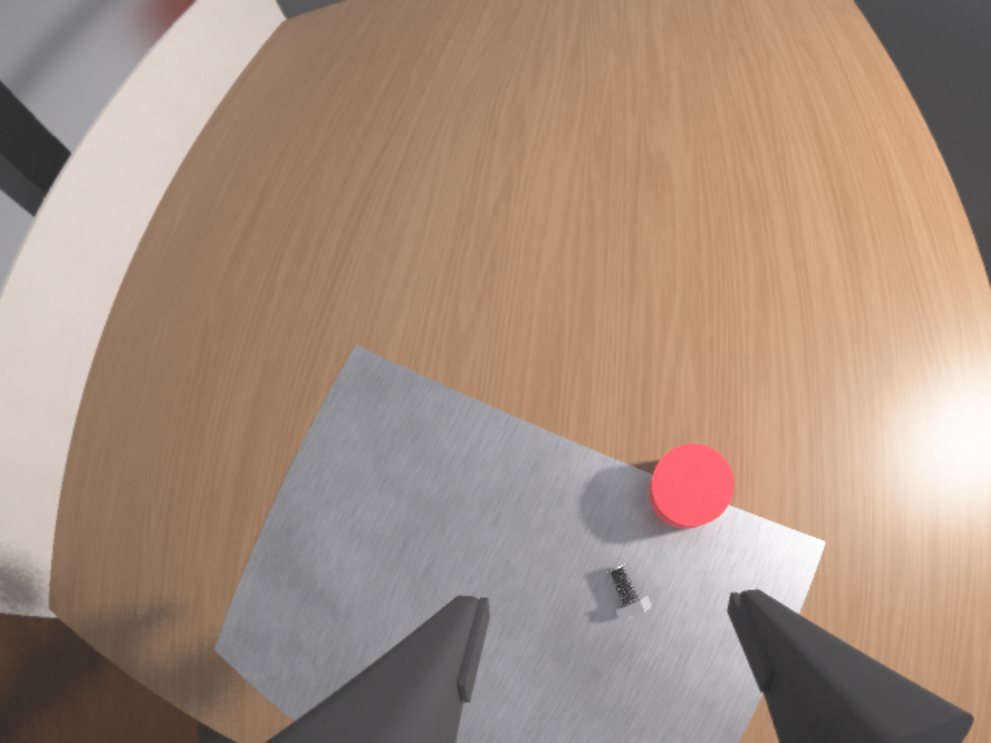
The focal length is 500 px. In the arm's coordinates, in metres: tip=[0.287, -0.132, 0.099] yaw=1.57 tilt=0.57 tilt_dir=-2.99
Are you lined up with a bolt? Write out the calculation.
Bolt: at (627, 595)
Where the gripper would land: (617, 576)
Offset right in the image: about 0.006 m
Offset up in the image: about -0.012 m
Image right, in the arm's axes = (cos(yaw), sin(yaw)) = (cos(1.57), sin(1.57)) = (0.001, 1.000)
Image up, in the arm's axes = (-sin(yaw), cos(yaw)) = (-1.000, 0.001)
Move = offset right * image right + offset up * image up = 0.006 * (0.001, 1.000) + (-0.012) * (-1.000, 0.001) = (0.012, 0.006) m
Target = tip + move = (0.287, -0.132) + (0.012, 0.006) = (0.299, -0.126) m
Distance to move = sqrt(0.012^2 + 0.006^2) = 0.013 m
Lined up (within 0.02 m)? 0.013 < 0.02, so yes
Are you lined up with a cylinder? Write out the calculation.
Cylinder: at (691, 486)
Where the gripper would land: (617, 576)
Offset right in the image: about 0.044 m
Offset up in the image: about 0.052 m
Image right, in the arm's axes = (cos(yaw), sin(yaw)) = (cos(1.57), sin(1.57)) = (0.001, 1.000)
Image up, in the arm's axes = (-sin(yaw), cos(yaw)) = (-1.000, 0.001)
Move = offset right * image right + offset up * image up = 0.044 * (0.001, 1.000) + 0.052 * (-1.000, 0.001) = (-0.052, 0.044) m
Target = tip + move = (0.287, -0.132) + (-0.052, 0.044) = (0.235, -0.088) m
Distance to move = sqrt((-0.052)^2 + 0.044^2) = 0.068 m
Lined up (within 0.02 m)? 0.068 >= 0.02, so no
